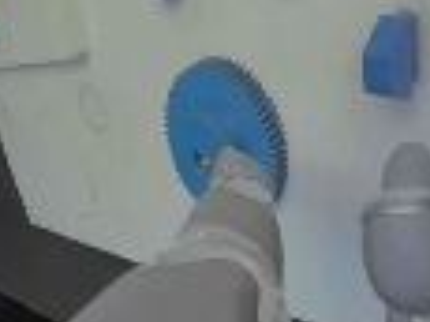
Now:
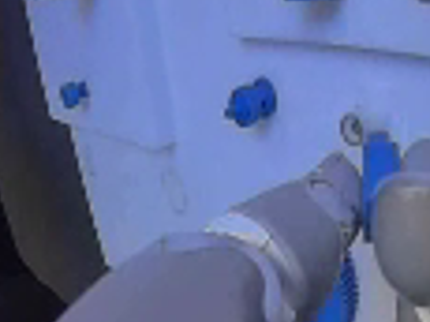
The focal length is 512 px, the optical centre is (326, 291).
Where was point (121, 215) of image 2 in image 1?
[39, 155]
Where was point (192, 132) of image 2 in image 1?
[104, 32]
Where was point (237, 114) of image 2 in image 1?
out of view
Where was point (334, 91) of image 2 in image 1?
out of view
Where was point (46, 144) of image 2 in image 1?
out of view
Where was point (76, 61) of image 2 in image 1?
out of view
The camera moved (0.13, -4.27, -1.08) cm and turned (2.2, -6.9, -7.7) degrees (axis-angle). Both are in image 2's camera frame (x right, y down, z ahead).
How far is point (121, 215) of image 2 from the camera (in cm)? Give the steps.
Match in image 1: (39, 155)
Lens distortion: too large to triangulate
Depth ≈ 36.7 cm
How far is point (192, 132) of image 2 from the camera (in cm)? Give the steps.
Match in image 1: (104, 32)
Lens distortion: too large to triangulate
Depth ≈ 26.8 cm
